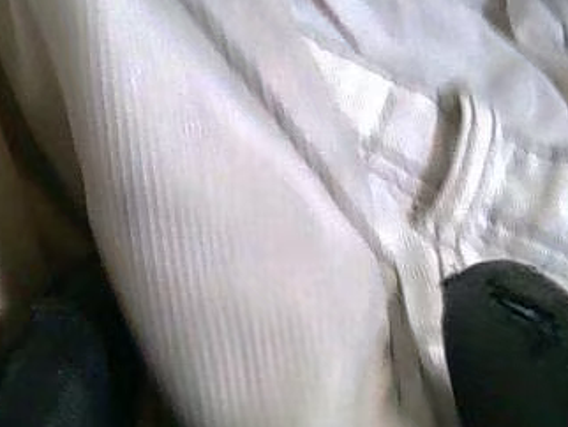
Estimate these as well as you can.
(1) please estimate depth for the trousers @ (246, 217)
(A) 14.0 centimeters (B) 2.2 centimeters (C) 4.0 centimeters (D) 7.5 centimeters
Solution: D
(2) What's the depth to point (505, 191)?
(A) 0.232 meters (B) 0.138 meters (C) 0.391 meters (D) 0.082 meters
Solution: B
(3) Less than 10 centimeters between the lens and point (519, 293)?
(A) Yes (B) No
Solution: A
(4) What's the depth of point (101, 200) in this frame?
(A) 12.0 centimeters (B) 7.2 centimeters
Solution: B
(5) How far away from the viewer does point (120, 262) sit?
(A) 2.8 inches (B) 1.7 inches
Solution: A
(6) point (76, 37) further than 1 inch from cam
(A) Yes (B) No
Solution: A
